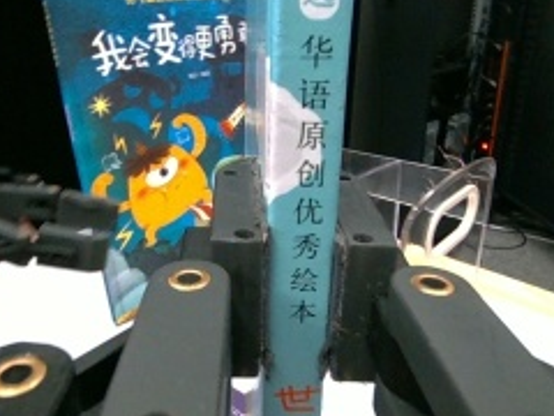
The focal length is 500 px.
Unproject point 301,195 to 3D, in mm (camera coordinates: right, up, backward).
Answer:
(4, 2, -77)

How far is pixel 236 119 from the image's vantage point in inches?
18.83

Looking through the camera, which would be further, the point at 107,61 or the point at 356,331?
the point at 107,61

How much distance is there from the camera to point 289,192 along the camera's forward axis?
0.251 ft

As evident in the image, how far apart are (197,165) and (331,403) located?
0.232 meters

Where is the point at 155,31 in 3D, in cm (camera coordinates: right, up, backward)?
(-10.1, 14.8, -40.7)

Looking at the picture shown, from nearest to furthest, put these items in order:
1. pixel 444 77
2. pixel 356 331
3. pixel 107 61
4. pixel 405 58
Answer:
pixel 356 331
pixel 107 61
pixel 405 58
pixel 444 77

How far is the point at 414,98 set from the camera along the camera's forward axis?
60.69 inches

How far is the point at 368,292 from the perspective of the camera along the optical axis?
8.1cm

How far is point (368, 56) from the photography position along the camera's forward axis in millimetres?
1458

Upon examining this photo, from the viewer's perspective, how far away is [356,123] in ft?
4.987

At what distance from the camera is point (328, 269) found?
0.267 ft

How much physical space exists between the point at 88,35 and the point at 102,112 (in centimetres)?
5.9

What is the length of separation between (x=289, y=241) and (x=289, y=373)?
2.5 cm

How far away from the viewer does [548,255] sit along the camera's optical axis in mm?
1825

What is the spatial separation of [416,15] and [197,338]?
5.133ft

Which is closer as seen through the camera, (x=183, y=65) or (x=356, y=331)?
(x=356, y=331)

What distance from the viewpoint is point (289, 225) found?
0.078 metres

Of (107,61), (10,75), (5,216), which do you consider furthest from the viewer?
(10,75)

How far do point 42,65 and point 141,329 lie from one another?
1147 millimetres

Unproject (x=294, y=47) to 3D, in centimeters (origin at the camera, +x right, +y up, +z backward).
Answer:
(0.2, 2.2, -6.9)

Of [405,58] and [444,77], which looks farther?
[444,77]

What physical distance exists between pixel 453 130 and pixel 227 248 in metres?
2.001
